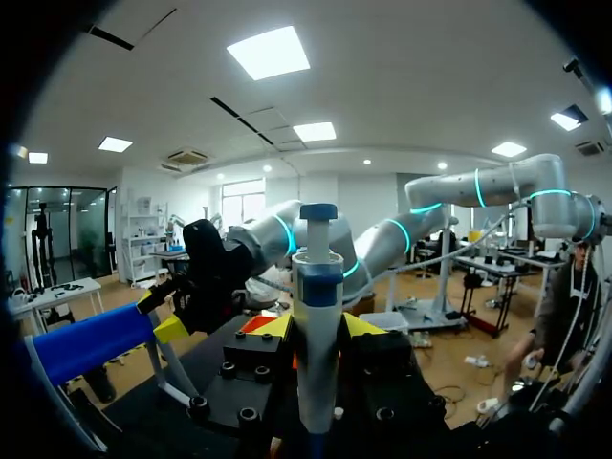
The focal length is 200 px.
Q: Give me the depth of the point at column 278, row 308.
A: Roughly 269.9 centimetres.
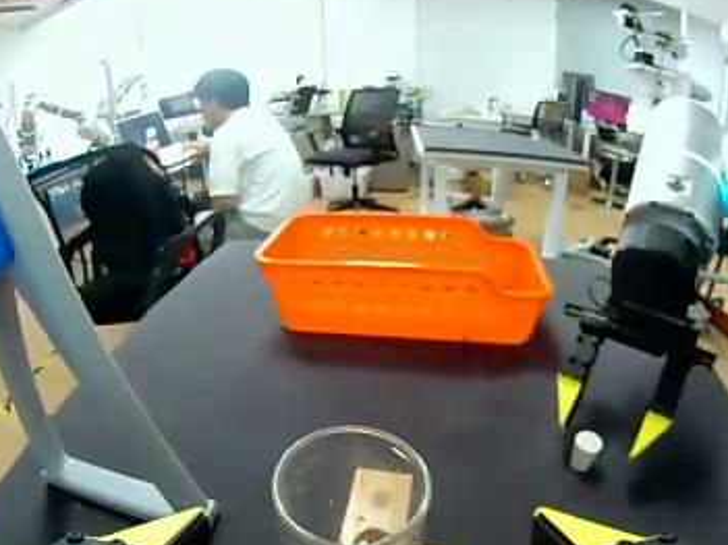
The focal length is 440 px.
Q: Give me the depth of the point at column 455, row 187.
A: Roughly 366.2 centimetres.
